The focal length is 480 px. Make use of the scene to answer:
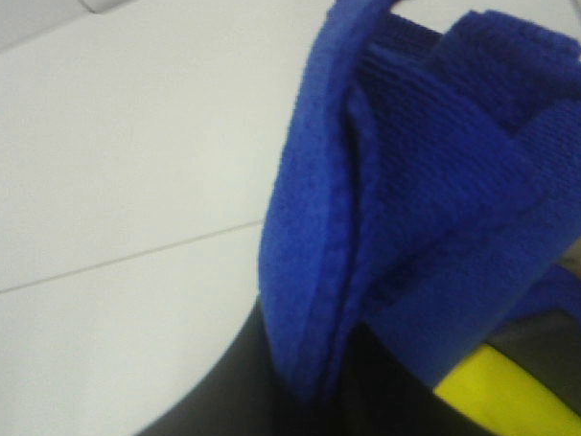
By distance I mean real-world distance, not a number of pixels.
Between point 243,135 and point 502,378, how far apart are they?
1.385ft

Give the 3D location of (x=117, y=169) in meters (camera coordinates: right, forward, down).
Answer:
(-0.252, 0.704, -0.072)

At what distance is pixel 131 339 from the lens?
59.3 cm

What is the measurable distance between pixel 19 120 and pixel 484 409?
32.28 inches

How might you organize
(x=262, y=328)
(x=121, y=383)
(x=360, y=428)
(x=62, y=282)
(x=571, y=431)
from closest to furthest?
(x=360, y=428), (x=262, y=328), (x=571, y=431), (x=121, y=383), (x=62, y=282)

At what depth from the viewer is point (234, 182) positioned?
0.622m

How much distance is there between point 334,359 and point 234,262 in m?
0.502

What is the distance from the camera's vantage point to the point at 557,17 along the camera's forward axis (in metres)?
0.539

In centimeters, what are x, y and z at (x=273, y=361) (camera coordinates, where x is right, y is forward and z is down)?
(-0.3, 8.8, 2.6)

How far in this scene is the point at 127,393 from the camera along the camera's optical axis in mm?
568

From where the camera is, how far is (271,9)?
70.9cm

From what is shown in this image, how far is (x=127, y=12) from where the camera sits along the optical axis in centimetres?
82.9

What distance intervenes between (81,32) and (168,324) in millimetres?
577

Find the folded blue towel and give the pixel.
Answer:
(429, 210)

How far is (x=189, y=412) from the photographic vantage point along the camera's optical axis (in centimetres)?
7.1

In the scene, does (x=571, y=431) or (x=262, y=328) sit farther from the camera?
(x=571, y=431)

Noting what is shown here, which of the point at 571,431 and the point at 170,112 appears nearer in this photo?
the point at 571,431

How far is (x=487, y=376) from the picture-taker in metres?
0.381
